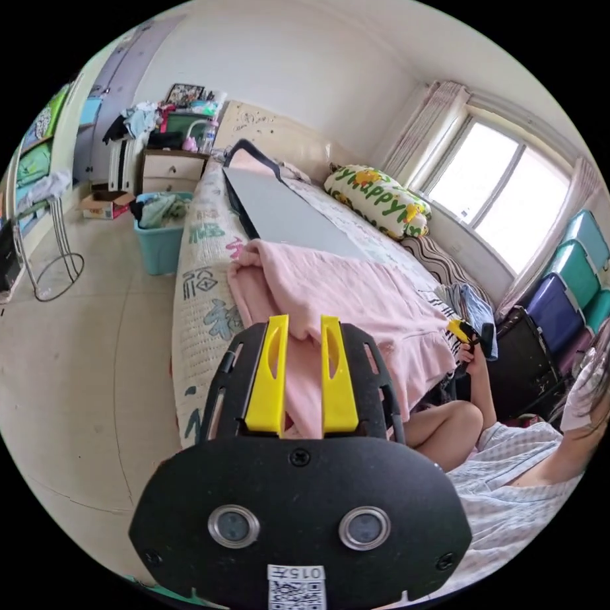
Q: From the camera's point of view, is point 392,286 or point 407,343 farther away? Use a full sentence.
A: Out of point 407,343 and point 392,286, the one further from the camera is point 392,286.
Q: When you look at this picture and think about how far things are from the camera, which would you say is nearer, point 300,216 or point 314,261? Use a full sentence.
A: Between point 300,216 and point 314,261, the one that comes first in depth is point 314,261.
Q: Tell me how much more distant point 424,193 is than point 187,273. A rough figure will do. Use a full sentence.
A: The depth offset of point 424,193 relative to point 187,273 is 185 cm.
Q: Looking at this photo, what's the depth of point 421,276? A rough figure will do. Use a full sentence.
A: As far as I can tell, point 421,276 is 128 cm from the camera.
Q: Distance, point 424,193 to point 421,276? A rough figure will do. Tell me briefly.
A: The distance separating point 424,193 and point 421,276 is roughly 203 cm.
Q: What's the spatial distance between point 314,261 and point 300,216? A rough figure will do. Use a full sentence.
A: Measured point to point, point 314,261 and point 300,216 are 59 cm apart.
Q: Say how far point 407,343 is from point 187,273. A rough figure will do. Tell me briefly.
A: The straight-line distance between point 407,343 and point 187,273 is 56 cm.
